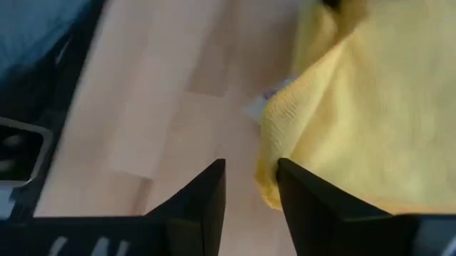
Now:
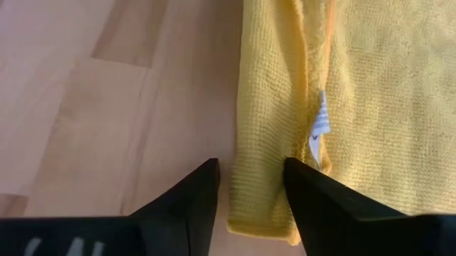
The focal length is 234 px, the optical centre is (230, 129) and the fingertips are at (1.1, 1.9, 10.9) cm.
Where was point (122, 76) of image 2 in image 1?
[205, 103]
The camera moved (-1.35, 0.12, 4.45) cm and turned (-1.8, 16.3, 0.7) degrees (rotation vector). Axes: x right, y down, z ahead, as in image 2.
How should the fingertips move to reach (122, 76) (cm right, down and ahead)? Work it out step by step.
Match in image 1: (205, 103)
Lens distortion: small, but the shift is too small to rely on once the turn is undone
Depth by eye ≈ 10.2 cm
Right of the camera = (x − centre x) × depth ÷ focal length = (122 − 230) × 10.2 ÷ 234 = -4.7 cm
Down from the camera = (y − centre y) × depth ÷ focal length = (76 − 129) × 10.2 ÷ 234 = -2.3 cm
Offset = (right, down, depth) − fingertips = (-4.7, -2.3, 10.2) − (1.1, 1.9, 10.9) = (-5.8, -4.2, -0.7) cm
If I closed now, would that point be between the fingertips? no
